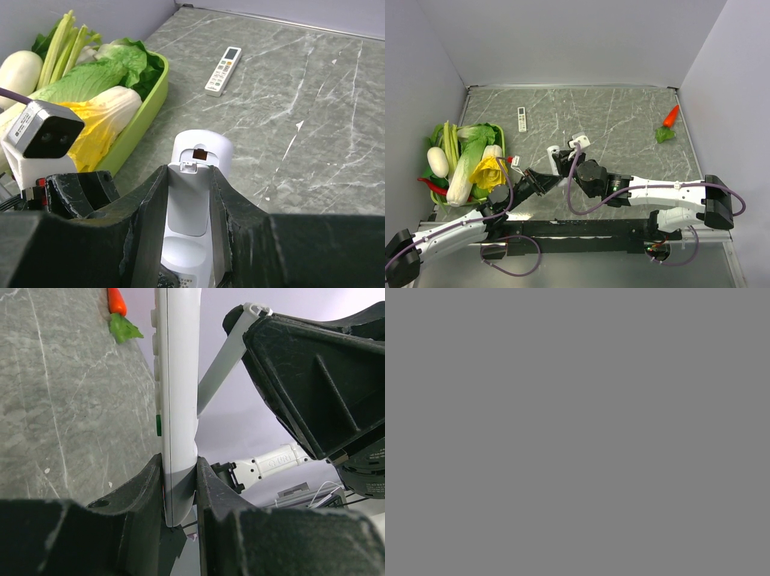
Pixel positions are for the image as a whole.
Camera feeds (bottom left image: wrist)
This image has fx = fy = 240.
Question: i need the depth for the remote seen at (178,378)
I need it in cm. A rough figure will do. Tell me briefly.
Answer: Maybe 10 cm.

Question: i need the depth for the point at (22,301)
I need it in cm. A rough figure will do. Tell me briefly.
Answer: Maybe 35 cm.

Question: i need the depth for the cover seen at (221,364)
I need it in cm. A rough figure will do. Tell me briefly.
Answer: Maybe 12 cm.

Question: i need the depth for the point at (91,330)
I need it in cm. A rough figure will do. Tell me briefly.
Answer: Maybe 50 cm.

